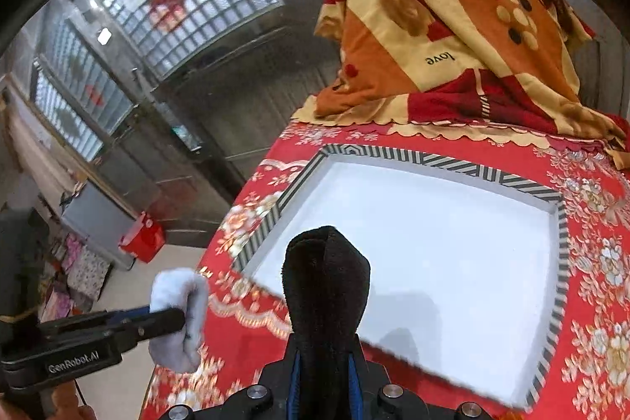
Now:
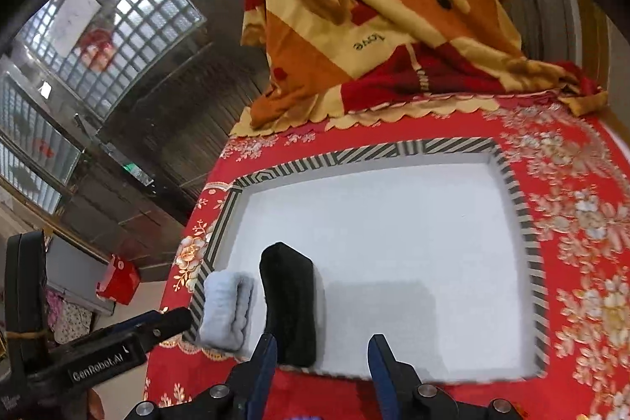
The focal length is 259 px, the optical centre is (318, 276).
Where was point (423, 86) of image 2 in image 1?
[484, 112]
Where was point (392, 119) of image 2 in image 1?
[451, 136]
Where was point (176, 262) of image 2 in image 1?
[223, 227]
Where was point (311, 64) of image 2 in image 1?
[382, 68]
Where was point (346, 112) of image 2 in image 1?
[409, 121]
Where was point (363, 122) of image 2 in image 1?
[424, 133]
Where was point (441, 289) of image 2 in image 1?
[473, 299]
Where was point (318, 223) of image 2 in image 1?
[371, 218]
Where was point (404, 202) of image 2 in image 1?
[452, 216]
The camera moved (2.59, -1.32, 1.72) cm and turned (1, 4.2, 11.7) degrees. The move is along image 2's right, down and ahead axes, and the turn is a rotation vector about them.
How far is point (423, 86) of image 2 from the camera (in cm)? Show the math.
Match in image 1: (484, 112)
Lens distortion: too large to triangulate
Depth ~ 29.4 cm
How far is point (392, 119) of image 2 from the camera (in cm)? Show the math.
Match in image 1: (451, 136)
Lens distortion: too large to triangulate
Depth ~ 31.1 cm
